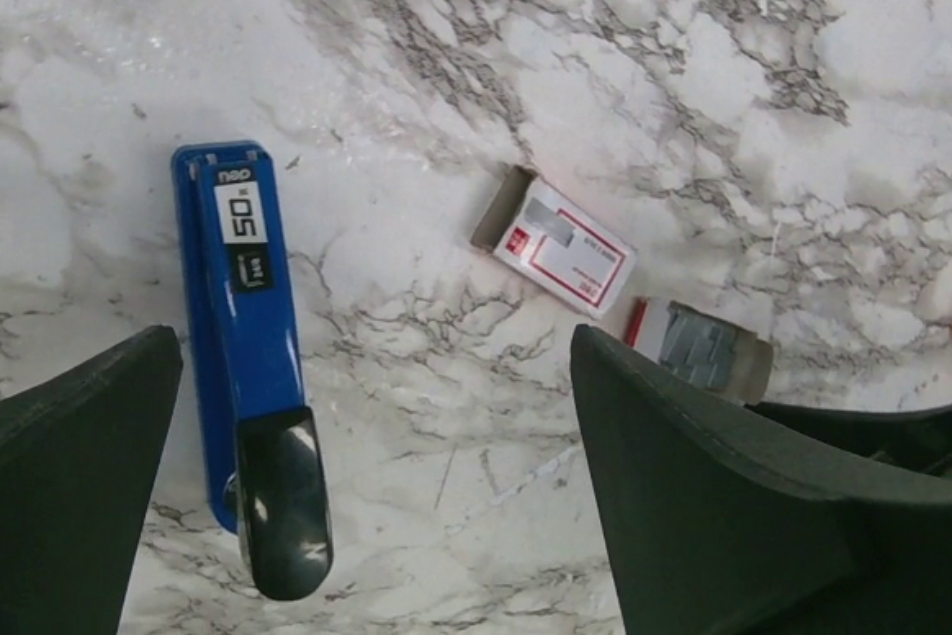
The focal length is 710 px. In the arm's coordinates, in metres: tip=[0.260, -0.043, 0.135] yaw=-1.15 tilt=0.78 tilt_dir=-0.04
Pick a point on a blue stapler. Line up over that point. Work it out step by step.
Blue stapler: pixel (269, 496)
Going straight down, the gripper lands at: (274, 265)
Gap right in the picture: about -0.007 m
Gap up in the picture: about -0.070 m
Picture right, in the arm's axes = (cos(yaw), sin(yaw)) = (cos(-1.15), sin(-1.15)) = (0.408, -0.913)
Picture up, in the arm's axes = (-sin(yaw), cos(yaw)) = (0.913, 0.408)
Move = gap right * picture right + gap up * picture up = -0.007 * (0.408, -0.913) + (-0.070) * (0.913, 0.408) = (-0.067, -0.022) m
New position = tip + move = (0.260, -0.043) + (-0.067, -0.022) = (0.193, -0.065) m
Length of the move = sqrt((-0.067)^2 + (-0.022)^2) = 0.071 m
Lined up to begin with (within 0.02 m)? 0.071 >= 0.02, so no
